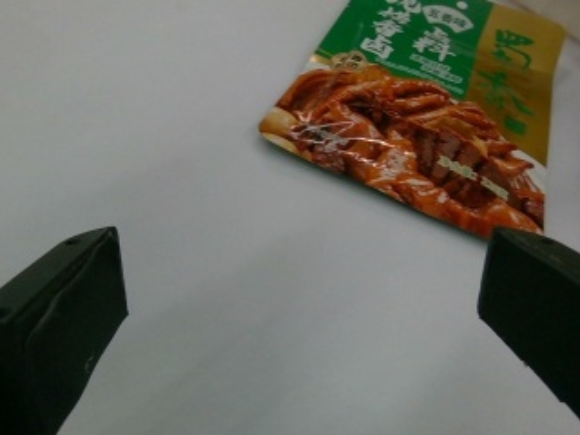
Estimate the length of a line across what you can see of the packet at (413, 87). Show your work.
Real size ≈ 15.9 cm
Edge pixels: (318, 48), (546, 141)
Size in pixels = sqrt((546 - 318)^2 + (141 - 48)^2) = 246 px
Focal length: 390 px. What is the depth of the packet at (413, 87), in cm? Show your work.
Depth = focal length * real size / size in pixels = 390 * 15.9 / 246 = 25.2 cm
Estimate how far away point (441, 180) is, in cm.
21.5
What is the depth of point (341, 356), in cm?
16.8
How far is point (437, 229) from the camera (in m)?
0.21
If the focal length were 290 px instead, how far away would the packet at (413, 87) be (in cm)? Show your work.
Depth = focal length * real size / size in pixels = 290 * 15.9 / 246 = 18.7 cm
